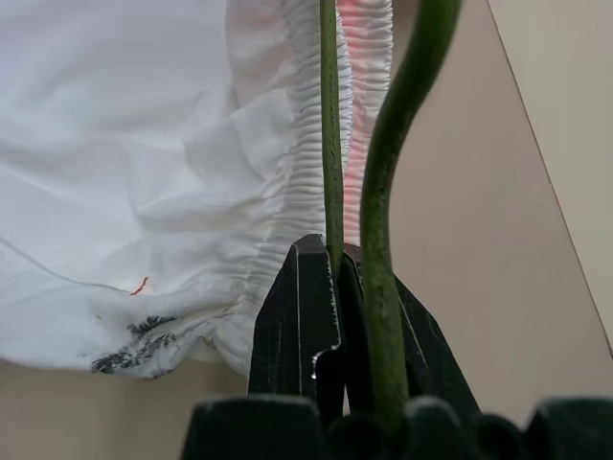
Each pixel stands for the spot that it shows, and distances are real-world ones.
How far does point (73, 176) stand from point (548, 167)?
0.972ft

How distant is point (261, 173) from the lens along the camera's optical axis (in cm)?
13.9

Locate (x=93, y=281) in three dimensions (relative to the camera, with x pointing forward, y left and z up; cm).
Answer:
(13.4, 7.4, -1.8)

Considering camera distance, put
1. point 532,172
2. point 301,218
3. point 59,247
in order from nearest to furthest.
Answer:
point 301,218 → point 59,247 → point 532,172

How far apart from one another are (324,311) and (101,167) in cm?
14.0

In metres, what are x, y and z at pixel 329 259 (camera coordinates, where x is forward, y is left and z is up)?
(0.074, -0.005, -0.006)

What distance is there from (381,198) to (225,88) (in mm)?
143

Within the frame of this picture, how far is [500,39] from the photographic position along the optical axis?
0.27 meters

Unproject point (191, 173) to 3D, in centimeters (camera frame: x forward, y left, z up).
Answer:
(15.4, 4.5, 2.3)

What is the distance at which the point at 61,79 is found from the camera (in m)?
0.17

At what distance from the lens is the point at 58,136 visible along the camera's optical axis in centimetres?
16.0

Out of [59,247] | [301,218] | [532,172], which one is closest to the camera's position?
[301,218]

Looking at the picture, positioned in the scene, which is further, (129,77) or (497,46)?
(497,46)

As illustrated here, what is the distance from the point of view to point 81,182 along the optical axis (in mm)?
159

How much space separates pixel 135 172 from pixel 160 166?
0.01m

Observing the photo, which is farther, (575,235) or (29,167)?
(575,235)

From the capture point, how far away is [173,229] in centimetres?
14.4

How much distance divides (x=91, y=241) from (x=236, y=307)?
0.07 meters

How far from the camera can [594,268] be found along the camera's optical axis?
271 mm

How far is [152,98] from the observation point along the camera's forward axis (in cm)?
17.5

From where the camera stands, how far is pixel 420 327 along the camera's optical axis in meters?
0.06

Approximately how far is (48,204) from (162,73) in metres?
0.08

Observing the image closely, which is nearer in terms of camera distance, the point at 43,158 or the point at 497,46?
the point at 43,158
